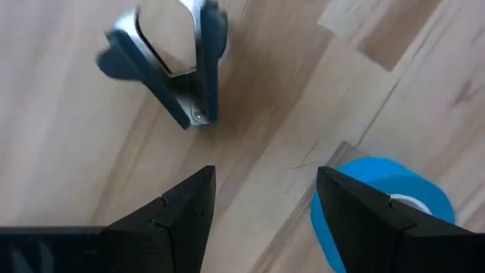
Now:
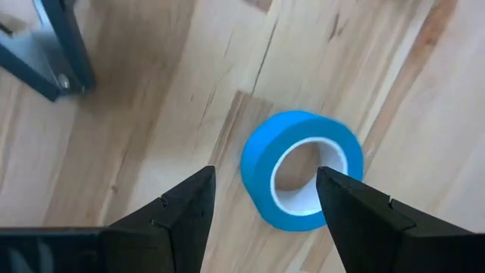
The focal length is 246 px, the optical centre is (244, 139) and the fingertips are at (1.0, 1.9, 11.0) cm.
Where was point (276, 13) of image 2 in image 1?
[399, 74]
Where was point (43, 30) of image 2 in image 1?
[192, 71]
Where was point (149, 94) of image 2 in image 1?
[260, 131]
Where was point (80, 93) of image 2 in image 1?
[205, 124]
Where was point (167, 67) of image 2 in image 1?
[281, 110]
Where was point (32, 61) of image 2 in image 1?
[179, 96]
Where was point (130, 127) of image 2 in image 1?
[238, 157]
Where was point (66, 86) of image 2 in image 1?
[197, 118]
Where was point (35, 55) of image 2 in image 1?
[182, 92]
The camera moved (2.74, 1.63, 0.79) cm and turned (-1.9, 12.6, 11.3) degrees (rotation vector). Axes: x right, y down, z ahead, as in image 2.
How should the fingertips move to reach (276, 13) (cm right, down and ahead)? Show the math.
Same point in image 1: (399, 74)
Lens distortion: small
With the camera's turn undone = (399, 74) rotated by (1.9, -12.6, -11.3) degrees = (319, 50)
Shift in x = 319 - 276 = 43 px
Pixels from centre = 319 - 244 = 75 px
Depth = (focal length × move right - pixels from centre × move ahead) / shift = (246 × 2.74 - 75 × 0.79) / 43 = (674.04 - 59.25) / 43 = 614.79 / 43 = 14.3 cm
Right of the camera = (x - centre x) × depth / focal length = (276 - 244) × 14.3 / 246 = 1.9 cm
Down from the camera = (y - centre y) × depth / focal length = (13 - 139) × 14.3 / 246 = -7.3 cm
Offset = (right, down, depth) - fingertips = (1.9, -7.3, 14.3) - (1.0, 1.9, 11.0) = (0.9, -9.2, 3.3) cm
Between the fingers? no
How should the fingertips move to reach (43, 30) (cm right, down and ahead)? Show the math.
Same point in image 1: (192, 71)
Lens distortion: small
With the camera's turn undone = (192, 71) rotated by (1.9, -12.6, -11.3) degrees = (116, 74)
Shift in x = 116 - 43 = 73 px
Pixels from centre = 116 - 244 = -128 px
Depth = (focal length × move right - pixels from centre × move ahead) / shift = (246 × 2.74 - (-128) × 0.79) / 73 = (674.04 - (-101.12)) / 73 = 775.16 / 73 = 10.6 cm
Right of the camera = (x - centre x) × depth / focal length = (43 - 244) × 10.6 / 246 = -8.7 cm
Down from the camera = (y - centre y) × depth / focal length = (30 - 139) × 10.6 / 246 = -4.7 cm
Offset = (right, down, depth) - fingertips = (-8.7, -4.7, 10.6) - (1.0, 1.9, 11.0) = (-9.7, -6.6, -0.4) cm
Between the fingers? no
